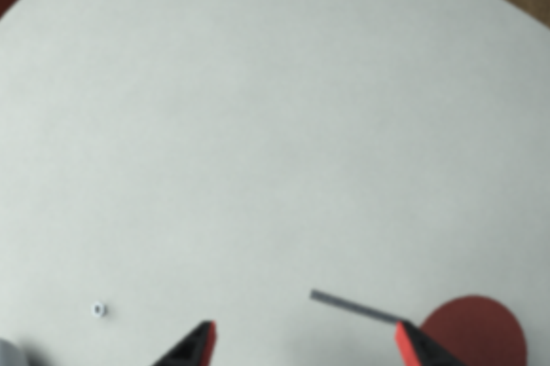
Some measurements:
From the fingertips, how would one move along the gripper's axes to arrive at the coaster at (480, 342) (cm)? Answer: right by 13.2 cm / down by 5.7 cm / forward by 5.3 cm
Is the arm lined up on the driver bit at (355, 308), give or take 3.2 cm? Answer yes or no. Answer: no
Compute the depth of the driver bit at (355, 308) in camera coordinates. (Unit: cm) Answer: 23.6 cm
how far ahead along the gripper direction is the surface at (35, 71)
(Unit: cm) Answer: 21.3 cm
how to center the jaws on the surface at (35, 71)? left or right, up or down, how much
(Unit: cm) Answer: left by 28.9 cm / up by 15.9 cm
